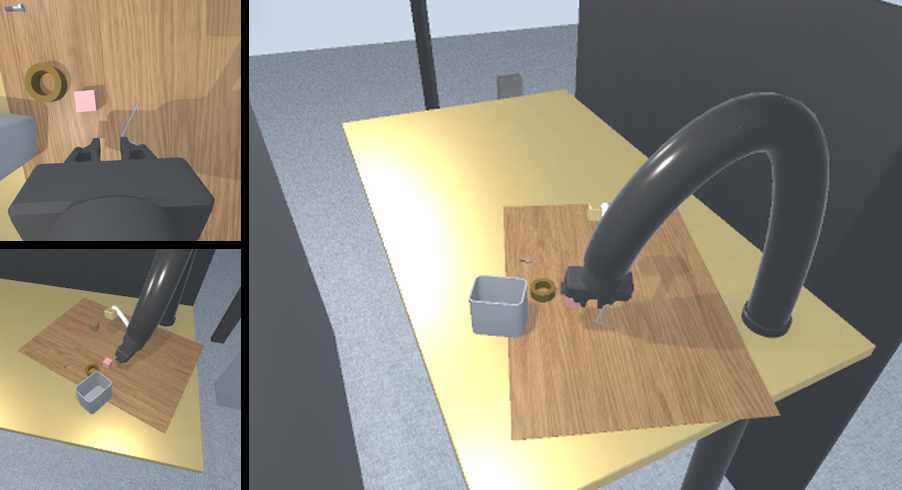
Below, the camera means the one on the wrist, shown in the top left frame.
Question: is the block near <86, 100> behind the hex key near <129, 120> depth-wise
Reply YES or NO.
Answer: NO.

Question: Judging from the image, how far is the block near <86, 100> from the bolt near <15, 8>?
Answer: Approximately 0.150 meters.

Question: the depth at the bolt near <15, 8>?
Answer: Approximately 0.166 meters.

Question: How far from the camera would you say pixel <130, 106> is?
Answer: Approximately 0.192 meters.

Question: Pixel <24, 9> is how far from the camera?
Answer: Approximately 0.169 meters.

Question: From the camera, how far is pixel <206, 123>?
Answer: Approximately 0.195 meters.

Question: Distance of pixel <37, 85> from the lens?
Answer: Approximately 0.184 meters.

